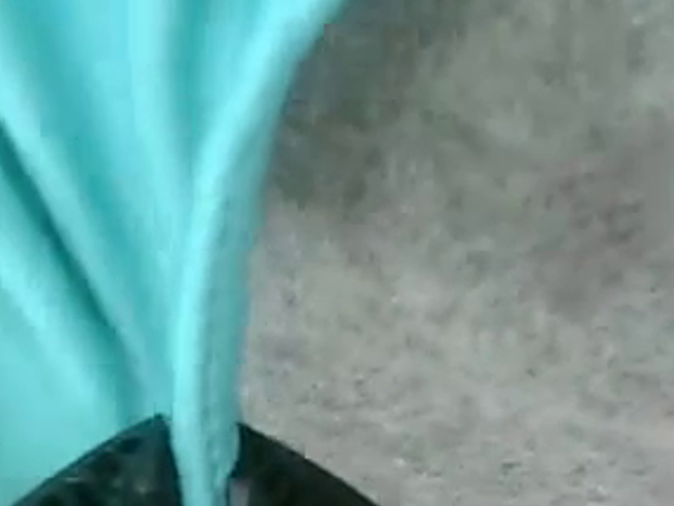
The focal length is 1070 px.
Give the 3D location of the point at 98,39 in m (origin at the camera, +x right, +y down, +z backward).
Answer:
(-0.032, -0.028, -0.142)

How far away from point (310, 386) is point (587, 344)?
5.1 cm

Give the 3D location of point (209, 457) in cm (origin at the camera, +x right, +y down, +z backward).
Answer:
(-1.5, 2.5, -12.8)

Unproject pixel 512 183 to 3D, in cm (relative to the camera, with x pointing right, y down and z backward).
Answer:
(2.7, -1.1, -16.7)

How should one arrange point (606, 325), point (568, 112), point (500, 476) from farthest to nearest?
point (500, 476) → point (606, 325) → point (568, 112)

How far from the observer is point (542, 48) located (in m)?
0.153

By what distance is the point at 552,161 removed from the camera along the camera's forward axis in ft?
0.538

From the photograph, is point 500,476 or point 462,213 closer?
point 462,213

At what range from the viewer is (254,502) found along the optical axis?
0.389 ft

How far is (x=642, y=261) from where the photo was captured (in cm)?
17.2

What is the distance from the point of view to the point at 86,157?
0.148 m

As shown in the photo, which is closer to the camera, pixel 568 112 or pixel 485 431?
pixel 568 112

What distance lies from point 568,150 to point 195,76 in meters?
0.058

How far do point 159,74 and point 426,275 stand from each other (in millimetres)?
63

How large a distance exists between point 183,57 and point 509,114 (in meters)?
0.050

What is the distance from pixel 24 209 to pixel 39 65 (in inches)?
0.85

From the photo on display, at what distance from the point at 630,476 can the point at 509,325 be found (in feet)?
0.140

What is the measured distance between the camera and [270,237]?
18.0 cm

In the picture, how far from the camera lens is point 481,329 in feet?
0.610

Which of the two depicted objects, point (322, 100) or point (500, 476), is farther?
point (500, 476)

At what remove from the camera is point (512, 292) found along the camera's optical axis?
180 mm

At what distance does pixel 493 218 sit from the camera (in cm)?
17.2

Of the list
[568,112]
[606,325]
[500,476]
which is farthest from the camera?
[500,476]
